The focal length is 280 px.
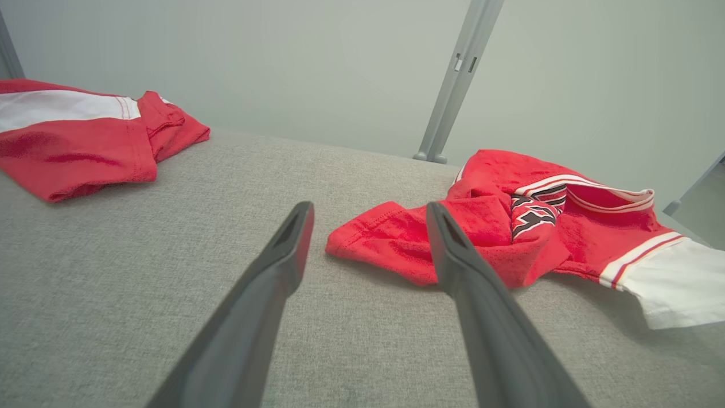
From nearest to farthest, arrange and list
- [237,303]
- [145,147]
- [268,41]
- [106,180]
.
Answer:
1. [237,303]
2. [106,180]
3. [145,147]
4. [268,41]

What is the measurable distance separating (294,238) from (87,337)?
0.581 feet

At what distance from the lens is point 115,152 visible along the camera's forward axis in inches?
10.05

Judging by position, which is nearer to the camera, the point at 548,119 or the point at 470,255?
the point at 470,255

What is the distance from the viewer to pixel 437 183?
1.261 feet

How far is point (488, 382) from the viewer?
60 mm

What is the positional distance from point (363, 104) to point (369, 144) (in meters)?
0.113

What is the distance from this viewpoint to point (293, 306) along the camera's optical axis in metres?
0.201

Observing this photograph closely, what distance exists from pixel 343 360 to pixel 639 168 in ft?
3.914

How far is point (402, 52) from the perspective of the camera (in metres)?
0.625

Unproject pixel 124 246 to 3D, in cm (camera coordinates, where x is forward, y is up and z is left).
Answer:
(21.0, -3.3, 18.3)

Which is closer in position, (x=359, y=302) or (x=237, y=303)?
(x=237, y=303)

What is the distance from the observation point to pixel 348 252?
0.230m

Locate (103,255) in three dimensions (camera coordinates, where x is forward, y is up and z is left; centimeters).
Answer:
(20.1, -3.8, 19.2)

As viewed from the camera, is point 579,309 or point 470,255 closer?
point 470,255

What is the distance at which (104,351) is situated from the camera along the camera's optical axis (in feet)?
0.513

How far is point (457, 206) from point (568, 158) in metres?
0.806

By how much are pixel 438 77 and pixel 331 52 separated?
260 mm

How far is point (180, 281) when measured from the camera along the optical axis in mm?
197

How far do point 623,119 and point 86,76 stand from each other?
139.6cm

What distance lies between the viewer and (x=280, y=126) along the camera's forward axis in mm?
709

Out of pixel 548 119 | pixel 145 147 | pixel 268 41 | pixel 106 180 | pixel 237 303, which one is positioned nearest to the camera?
pixel 237 303

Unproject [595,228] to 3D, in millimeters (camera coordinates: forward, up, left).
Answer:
(309, -28, -262)
